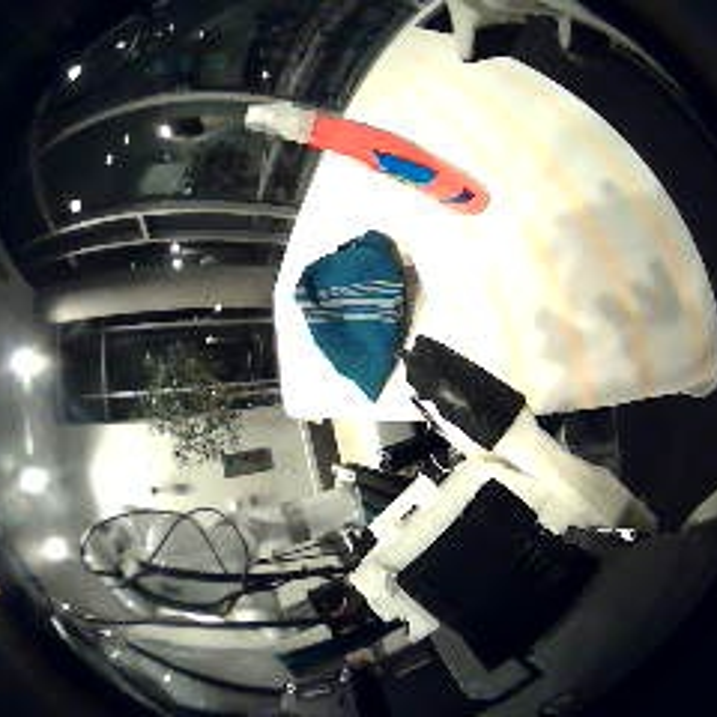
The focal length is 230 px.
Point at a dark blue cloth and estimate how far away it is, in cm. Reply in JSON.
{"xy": [348, 294], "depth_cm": 37.6}
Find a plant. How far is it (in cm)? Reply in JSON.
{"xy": [186, 401], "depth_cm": 180.4}
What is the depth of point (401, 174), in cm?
17.9
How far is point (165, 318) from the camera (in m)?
2.581
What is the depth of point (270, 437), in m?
2.850
